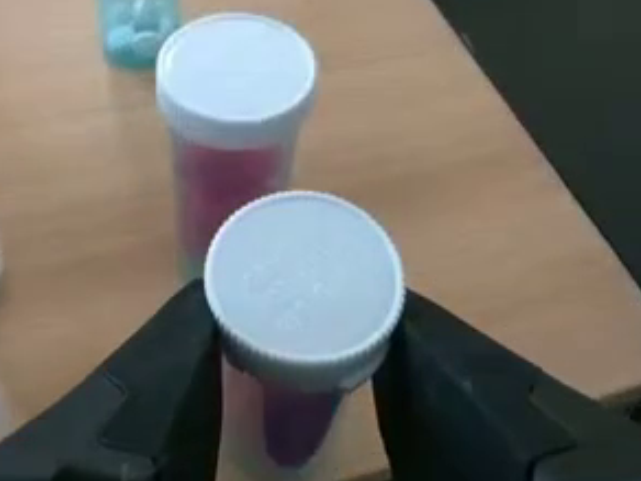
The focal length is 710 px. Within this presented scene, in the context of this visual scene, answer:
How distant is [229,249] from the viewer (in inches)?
3.73

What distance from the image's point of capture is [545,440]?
66 millimetres

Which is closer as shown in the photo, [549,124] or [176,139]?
[176,139]

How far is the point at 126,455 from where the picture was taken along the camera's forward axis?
0.06 metres

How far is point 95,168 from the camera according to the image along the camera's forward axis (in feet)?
0.57

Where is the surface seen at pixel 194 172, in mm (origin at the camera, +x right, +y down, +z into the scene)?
(-23, -12, 124)

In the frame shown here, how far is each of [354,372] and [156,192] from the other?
0.321 ft

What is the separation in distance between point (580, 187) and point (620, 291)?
8.3 cm

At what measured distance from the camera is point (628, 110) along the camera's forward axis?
0.28 meters

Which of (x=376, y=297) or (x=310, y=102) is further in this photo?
(x=310, y=102)

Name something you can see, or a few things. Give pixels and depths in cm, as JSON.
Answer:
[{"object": "pink bottle", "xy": [297, 339], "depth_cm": 8.8}]

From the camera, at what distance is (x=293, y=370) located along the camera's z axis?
3.45 inches

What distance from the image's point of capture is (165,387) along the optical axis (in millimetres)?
71

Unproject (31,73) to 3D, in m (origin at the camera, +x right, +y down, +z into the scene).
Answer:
(-0.081, -0.047, 0.190)

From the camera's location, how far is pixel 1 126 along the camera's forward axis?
0.584ft

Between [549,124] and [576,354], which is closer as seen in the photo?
[576,354]

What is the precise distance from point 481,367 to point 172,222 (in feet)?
0.34

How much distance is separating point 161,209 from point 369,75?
0.245ft
